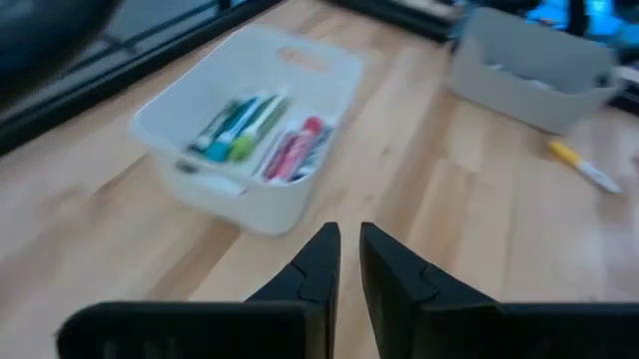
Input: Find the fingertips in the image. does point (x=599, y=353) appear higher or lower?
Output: Lower.
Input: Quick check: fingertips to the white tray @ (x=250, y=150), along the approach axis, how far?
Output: 22.2 cm.
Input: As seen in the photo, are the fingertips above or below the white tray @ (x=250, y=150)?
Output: Below.
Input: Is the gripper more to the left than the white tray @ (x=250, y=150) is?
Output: No.
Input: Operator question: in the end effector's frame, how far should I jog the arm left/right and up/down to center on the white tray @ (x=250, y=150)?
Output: 8.3 cm to the left, 2.5 cm down.
